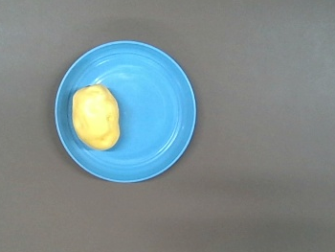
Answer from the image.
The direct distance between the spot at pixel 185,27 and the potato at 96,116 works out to 18.7 cm.
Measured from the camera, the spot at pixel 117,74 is 53.8 cm away.
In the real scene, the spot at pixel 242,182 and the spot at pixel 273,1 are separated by 27.0 cm, point to point.
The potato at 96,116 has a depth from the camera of 48.7 cm.
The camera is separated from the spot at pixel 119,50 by 52.9 cm.
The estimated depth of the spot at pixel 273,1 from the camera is 56.0 cm.
